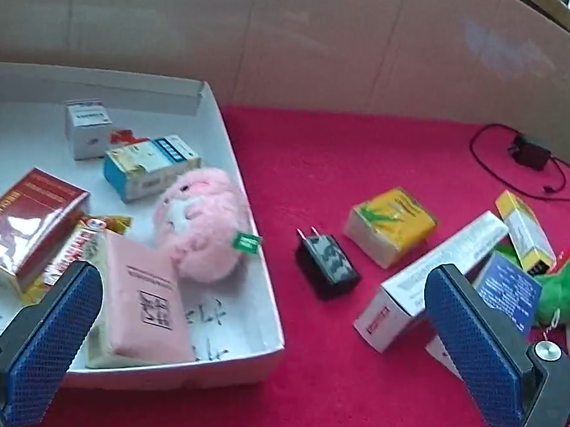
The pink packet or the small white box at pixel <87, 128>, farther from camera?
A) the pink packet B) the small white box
B)
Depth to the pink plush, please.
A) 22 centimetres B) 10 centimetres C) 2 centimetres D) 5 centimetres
A)
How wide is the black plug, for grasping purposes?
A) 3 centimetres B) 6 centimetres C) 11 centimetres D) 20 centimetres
A)
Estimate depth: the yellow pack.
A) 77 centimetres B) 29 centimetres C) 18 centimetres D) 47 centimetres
B)
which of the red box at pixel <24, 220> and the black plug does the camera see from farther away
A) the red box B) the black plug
B)
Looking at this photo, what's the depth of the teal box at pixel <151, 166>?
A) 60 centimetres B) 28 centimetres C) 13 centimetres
B)
